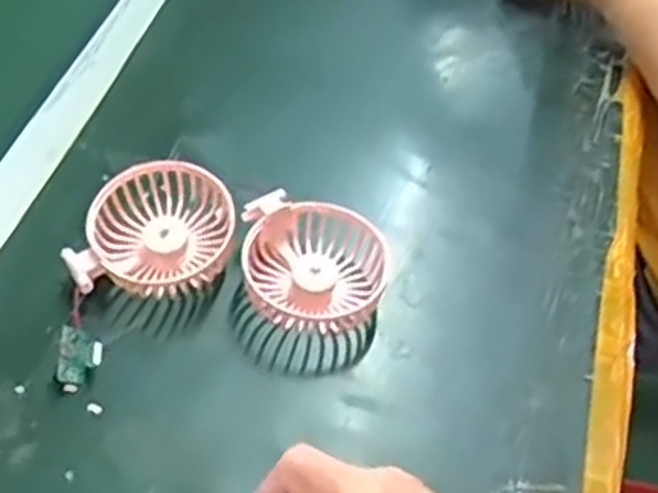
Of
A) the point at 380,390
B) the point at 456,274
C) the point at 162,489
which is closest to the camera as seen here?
the point at 162,489

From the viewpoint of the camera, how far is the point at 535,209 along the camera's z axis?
63.1 centimetres

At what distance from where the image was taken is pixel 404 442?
20.20 inches

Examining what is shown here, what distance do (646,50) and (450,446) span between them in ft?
1.286

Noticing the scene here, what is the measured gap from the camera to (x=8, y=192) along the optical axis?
1.993 ft

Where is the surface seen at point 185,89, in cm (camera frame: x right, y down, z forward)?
(-14.9, -16.3, 93.5)

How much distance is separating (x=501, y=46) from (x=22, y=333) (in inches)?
19.92

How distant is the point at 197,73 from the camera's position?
0.928m

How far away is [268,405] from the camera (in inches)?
20.55

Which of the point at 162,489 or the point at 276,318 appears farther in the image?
the point at 276,318

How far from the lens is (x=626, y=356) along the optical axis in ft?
1.821

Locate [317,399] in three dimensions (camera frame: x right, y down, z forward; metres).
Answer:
(-0.007, 0.090, 0.531)

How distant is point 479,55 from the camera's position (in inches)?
33.27

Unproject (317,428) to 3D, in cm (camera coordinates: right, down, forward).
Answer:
(-0.7, 10.4, 51.4)

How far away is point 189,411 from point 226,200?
140mm

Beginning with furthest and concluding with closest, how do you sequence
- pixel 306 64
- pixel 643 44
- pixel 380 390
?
pixel 306 64 → pixel 643 44 → pixel 380 390

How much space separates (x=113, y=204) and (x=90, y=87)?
132 millimetres

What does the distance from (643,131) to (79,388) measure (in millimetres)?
481

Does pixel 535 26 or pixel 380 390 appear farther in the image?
pixel 535 26

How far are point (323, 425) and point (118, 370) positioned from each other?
123 millimetres

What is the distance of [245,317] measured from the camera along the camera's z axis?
1.840ft

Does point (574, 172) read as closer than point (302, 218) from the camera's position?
No

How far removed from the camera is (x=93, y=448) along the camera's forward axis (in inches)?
19.23
